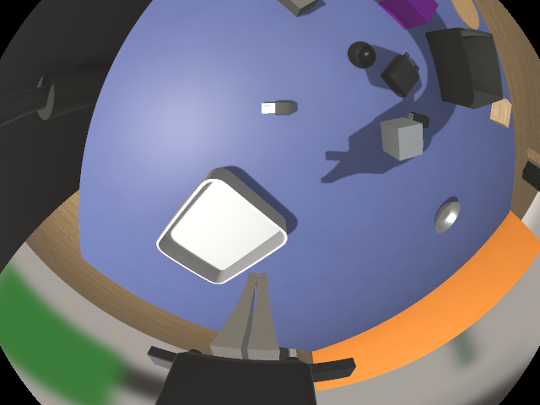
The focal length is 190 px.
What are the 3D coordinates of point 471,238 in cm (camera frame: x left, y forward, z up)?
(-63.5, 34.9, -11.3)

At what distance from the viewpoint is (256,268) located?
344mm

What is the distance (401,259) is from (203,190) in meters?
0.43

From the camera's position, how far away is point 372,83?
17.8cm

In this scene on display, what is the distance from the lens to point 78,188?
0.46 meters

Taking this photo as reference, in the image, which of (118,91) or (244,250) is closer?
(118,91)

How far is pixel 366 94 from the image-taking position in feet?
0.61

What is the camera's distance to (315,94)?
189 mm

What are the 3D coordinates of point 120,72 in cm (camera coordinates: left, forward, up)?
(19.9, 15.4, 17.3)

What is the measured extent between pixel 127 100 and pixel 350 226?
38.5cm

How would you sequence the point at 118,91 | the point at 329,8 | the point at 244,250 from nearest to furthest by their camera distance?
the point at 329,8, the point at 118,91, the point at 244,250

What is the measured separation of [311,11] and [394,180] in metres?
0.26

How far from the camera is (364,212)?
0.28 m

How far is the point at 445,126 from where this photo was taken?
0.639 ft

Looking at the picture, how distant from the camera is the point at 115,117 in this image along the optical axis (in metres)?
0.19

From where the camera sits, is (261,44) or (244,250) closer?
(261,44)

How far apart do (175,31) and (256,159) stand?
19.8 cm
